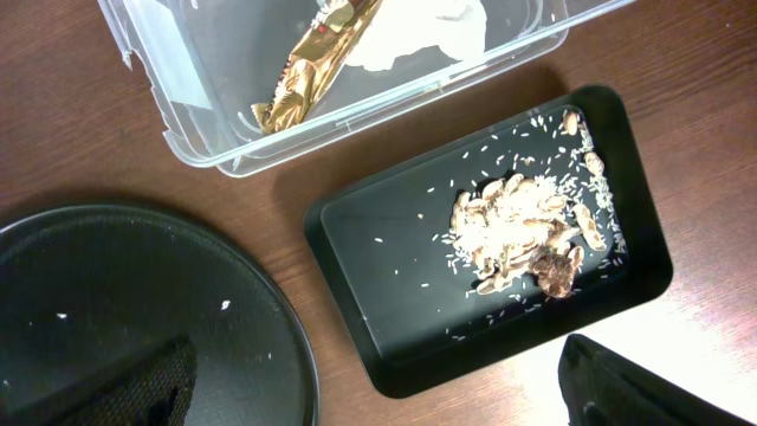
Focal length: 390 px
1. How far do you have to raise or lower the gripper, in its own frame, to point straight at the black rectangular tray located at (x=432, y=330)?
down by 17.8 cm
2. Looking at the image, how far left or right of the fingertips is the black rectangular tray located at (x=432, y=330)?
right by 5.2 cm
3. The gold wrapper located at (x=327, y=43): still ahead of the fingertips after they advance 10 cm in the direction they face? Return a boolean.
true
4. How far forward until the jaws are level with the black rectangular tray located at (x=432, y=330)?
20.8 cm
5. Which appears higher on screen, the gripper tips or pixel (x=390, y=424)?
the gripper tips
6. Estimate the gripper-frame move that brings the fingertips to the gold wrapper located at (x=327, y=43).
left by 3.7 cm / up by 6.7 cm / forward by 23.3 cm
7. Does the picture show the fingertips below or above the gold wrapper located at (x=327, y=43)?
below
